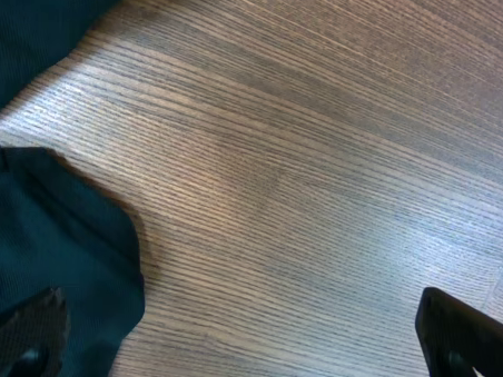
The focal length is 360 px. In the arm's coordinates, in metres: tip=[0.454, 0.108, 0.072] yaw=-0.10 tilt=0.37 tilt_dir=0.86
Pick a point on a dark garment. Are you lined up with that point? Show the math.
Dark garment: pixel (6, 231)
Going straight down, the gripper lands at: (207, 220)
Error right in the image ≈ -0.080 m
Error up in the image ≈ 0.006 m, ignoring height (the point only appears below the landing spot because of the viewpoint)
Image right, in the arm's axes = (cos(yaw), sin(yaw)) = (cos(-0.10), sin(-0.10)) = (0.995, -0.100)
Image up, in the arm's axes = (-sin(yaw), cos(yaw)) = (0.100, 0.995)
Move = error right × image right + error up × image up = -0.080 × (0.995, -0.100) + 0.006 × (0.100, 0.995) = (-0.079, 0.014) m
New position = tip + move = (0.454, 0.108) + (-0.079, 0.014) = (0.375, 0.122) m
Distance to move = √((-0.079)² + 0.014²) = 0.080 m
Lined up (within 0.02 m)? 0.080 ≥ 0.02, so no
